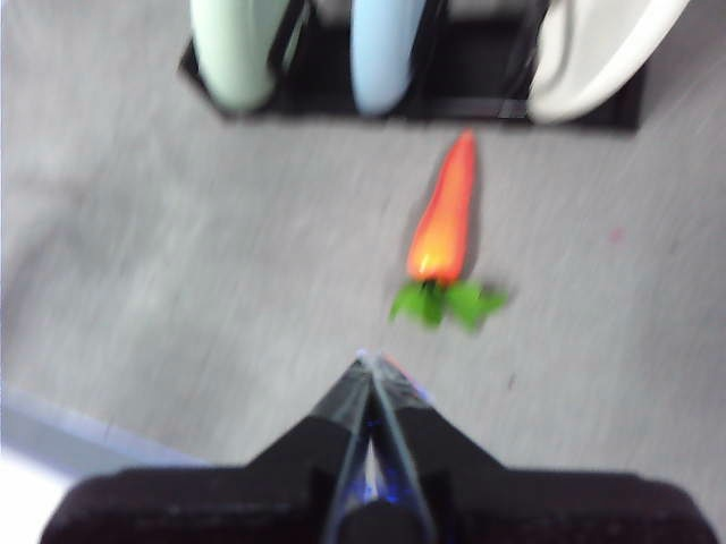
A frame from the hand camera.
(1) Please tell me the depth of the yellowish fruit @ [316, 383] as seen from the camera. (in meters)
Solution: No yellowish fruit in view, so I can't say.
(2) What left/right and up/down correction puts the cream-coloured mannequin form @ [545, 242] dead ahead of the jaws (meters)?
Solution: There isn't a cream-coloured mannequin form in this view.
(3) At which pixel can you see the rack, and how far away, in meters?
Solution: [477, 109], 0.429 meters
